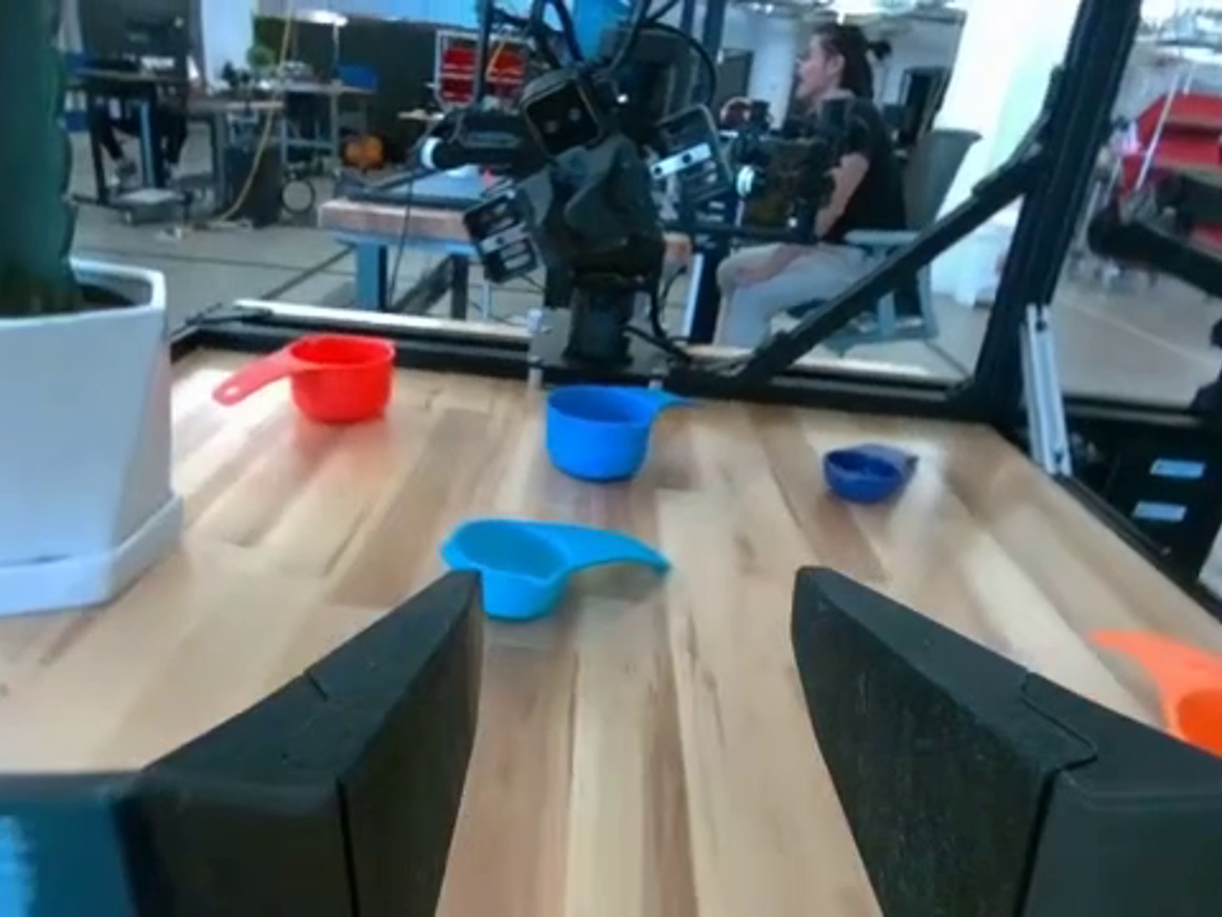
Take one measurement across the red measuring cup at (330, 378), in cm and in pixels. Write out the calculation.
Real size ≈ 10.9 cm
Edge pixels: (239, 371), (391, 383)
Size in the image = √((391 - 239)² + (383 - 371)²) = 152 px
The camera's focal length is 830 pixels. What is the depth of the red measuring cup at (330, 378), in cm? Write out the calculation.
Depth = focal length × real size / size in the image = 830 × 10.9 / 152 = 59.5 cm
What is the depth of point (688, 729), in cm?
34.6
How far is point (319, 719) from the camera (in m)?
0.066
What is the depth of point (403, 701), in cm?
7.0
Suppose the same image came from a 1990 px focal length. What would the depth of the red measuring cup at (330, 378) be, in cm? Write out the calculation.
Depth = focal length × real size / size in the image = 1990 × 10.9 / 152 = 142.7 cm
